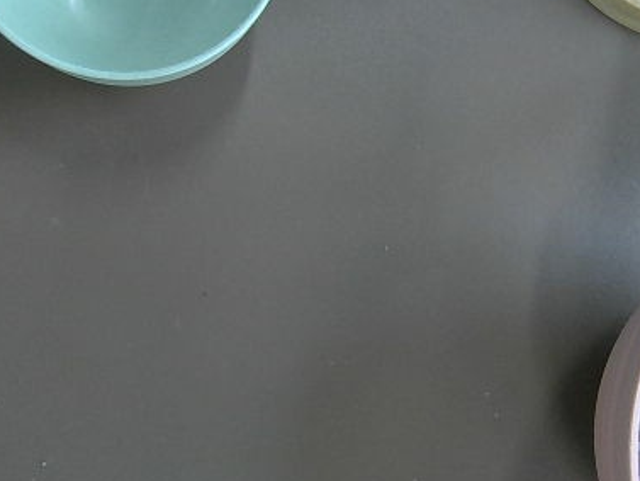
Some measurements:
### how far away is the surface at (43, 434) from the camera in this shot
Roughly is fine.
Roughly 34cm

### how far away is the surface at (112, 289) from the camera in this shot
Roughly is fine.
Roughly 35cm

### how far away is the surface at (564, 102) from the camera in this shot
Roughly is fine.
Roughly 39cm

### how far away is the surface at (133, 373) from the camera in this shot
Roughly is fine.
Roughly 35cm

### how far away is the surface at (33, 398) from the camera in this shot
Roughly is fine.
Roughly 34cm

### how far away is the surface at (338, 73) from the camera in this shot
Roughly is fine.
Roughly 38cm

